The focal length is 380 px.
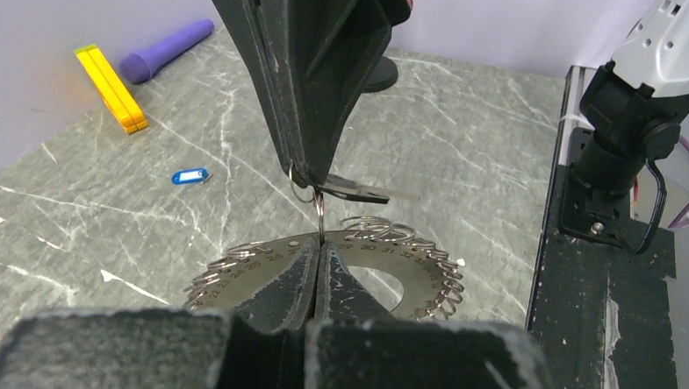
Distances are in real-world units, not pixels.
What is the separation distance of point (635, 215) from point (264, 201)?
0.436 meters

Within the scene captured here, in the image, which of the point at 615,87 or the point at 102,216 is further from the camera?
the point at 102,216

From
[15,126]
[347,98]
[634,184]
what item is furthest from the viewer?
[15,126]

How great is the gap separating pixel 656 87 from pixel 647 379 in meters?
0.255

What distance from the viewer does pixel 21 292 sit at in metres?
0.399

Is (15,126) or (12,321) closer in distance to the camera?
(12,321)

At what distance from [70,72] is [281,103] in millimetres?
639

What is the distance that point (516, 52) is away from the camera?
2.257 feet

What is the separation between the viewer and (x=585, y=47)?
63.6 centimetres

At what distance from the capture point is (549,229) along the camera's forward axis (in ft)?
1.413

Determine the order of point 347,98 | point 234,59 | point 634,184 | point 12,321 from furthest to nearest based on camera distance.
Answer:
point 234,59, point 634,184, point 12,321, point 347,98

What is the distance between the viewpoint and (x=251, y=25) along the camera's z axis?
12.7 cm

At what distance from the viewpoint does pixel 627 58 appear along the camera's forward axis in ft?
1.184

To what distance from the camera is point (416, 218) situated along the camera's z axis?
45.0 cm

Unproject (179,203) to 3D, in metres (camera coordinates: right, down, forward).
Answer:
(-0.210, 0.012, 0.478)

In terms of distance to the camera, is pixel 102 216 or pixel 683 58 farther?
pixel 102 216

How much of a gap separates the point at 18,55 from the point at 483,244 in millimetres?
667

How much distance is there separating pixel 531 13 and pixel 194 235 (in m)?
0.631

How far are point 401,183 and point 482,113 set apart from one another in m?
0.202

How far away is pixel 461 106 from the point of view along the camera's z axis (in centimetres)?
60.0

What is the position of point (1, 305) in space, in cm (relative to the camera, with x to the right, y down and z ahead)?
(-36.3, 11.7, 38.9)

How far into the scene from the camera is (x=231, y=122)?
1.939ft

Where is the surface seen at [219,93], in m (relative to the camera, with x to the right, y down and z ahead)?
(-0.214, -0.174, 0.649)
